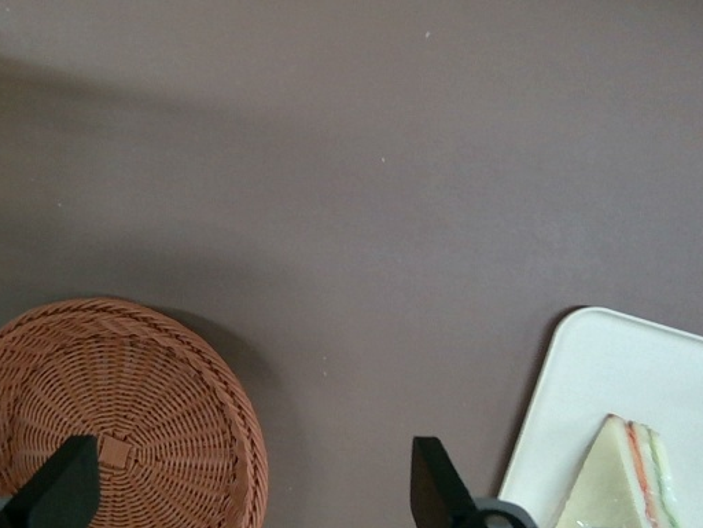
Based on this wrist cam shot, is the sandwich at (624, 486) left of where the TCP is now? Return a boolean.
false
Which way should I jog the tool to line it up with the cream tray at (624, 374), left or right?
right
How much does the wrist need to advance for the fingertips to be even with the sandwich at (624, 486)?
approx. 10.1 inches
To have my jaws aim straight at the sandwich at (624, 486), which way in my camera view: up or down?
down
How far off is the cream tray at (624, 374) from whoever took this picture?
approx. 18.0 inches
